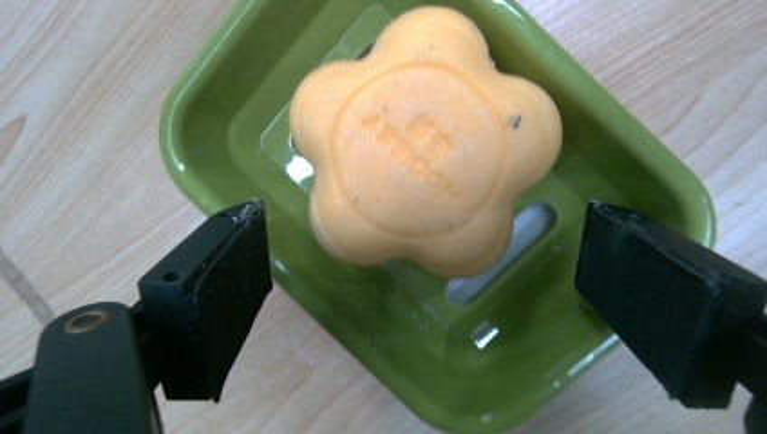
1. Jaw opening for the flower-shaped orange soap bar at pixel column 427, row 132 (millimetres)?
The width across the flower-shaped orange soap bar at pixel column 427, row 132 works out to 53 millimetres.
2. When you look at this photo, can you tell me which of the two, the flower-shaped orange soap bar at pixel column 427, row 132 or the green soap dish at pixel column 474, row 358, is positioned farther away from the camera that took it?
Between the flower-shaped orange soap bar at pixel column 427, row 132 and the green soap dish at pixel column 474, row 358, the greater distance from the camera belongs to the green soap dish.
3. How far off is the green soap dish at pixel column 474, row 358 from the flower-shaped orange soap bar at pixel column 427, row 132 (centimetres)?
The green soap dish at pixel column 474, row 358 lies at a distance from the flower-shaped orange soap bar at pixel column 427, row 132 of about 8.1 centimetres.
